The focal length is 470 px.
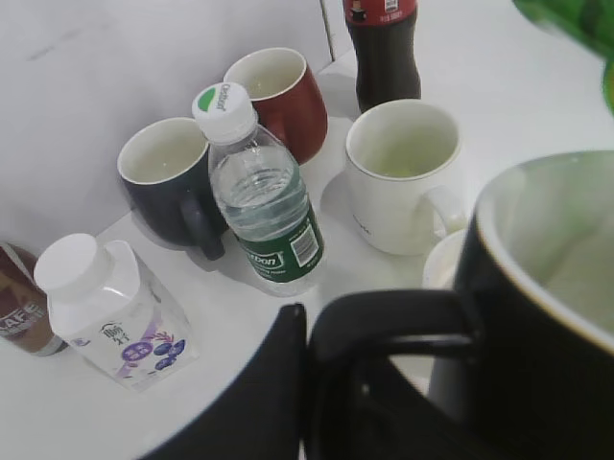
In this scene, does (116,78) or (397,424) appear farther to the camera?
(116,78)

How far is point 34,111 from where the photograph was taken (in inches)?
14.46

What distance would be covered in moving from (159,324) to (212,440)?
10.28 inches

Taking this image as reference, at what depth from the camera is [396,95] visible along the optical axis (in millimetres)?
438

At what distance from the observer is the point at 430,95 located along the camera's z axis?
477 mm

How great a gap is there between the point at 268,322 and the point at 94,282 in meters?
0.131

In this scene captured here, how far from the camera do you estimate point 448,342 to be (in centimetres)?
8.3

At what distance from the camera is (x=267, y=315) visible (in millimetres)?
361

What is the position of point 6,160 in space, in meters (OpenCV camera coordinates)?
(-0.234, -0.041, 0.370)

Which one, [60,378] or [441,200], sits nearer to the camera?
[441,200]

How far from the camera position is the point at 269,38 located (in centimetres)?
48.8

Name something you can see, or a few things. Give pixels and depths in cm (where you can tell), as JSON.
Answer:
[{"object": "dark blue mug", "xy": [168, 183], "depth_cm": 35.6}, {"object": "water bottle", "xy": [264, 196]}, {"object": "dark red mug", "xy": [279, 96], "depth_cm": 39.9}, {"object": "cola bottle", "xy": [384, 49], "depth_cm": 40.0}, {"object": "small white-capped bottle", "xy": [106, 307], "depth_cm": 28.0}]

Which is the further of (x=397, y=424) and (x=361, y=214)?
(x=361, y=214)

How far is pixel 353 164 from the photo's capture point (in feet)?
1.072

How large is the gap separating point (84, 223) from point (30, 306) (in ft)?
0.390

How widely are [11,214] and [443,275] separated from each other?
0.345 metres

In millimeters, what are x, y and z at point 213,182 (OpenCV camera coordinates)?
(-58, -19, 291)

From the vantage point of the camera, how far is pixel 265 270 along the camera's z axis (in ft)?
1.111
